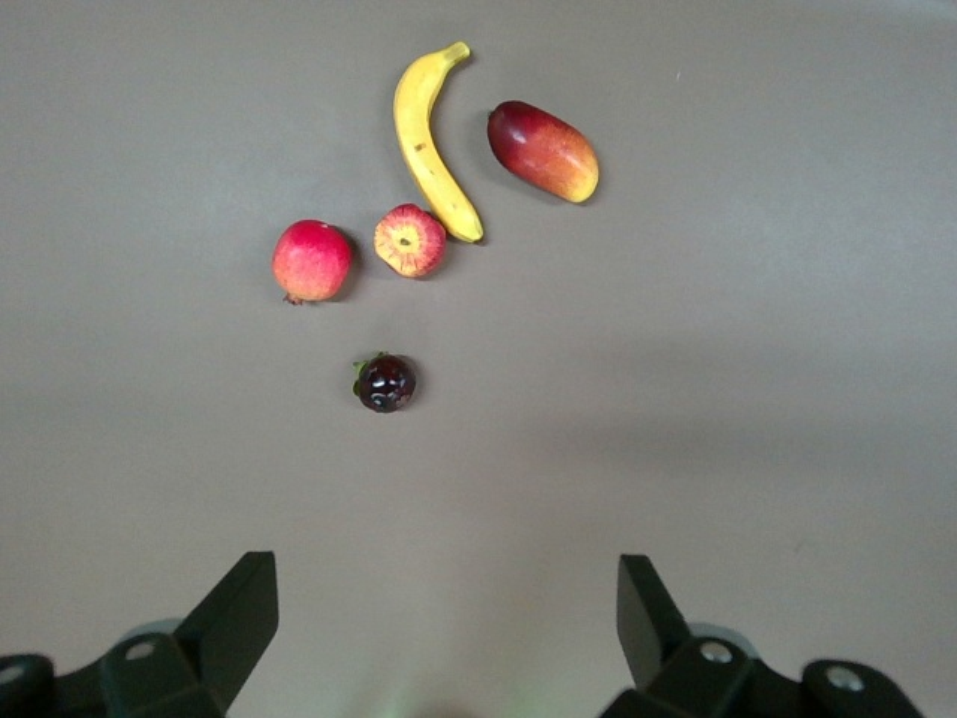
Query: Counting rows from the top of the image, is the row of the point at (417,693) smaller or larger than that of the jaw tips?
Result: Larger
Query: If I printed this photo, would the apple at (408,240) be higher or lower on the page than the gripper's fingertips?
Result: Higher
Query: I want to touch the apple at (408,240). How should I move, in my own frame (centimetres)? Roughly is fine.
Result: Left 6 centimetres / up 15 centimetres / forward 40 centimetres
